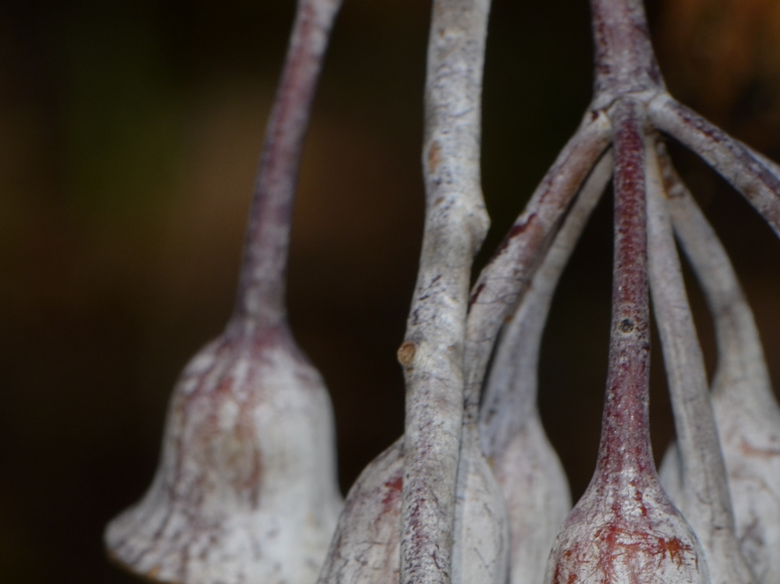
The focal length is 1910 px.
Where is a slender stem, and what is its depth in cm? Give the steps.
Location: (629, 314)
Endpoints: (614, 481), (629, 99)
Apparent span = √((629 − 614)² + (481 − 99)²) = 382 px
True span ≈ 3.0 cm
Depth = focal length × true span ÷ apparent span = 1910 × 3.0 ÷ 382 = 15.0 cm
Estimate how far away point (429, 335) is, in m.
0.149
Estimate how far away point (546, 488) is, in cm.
17.4
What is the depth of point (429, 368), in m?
0.148
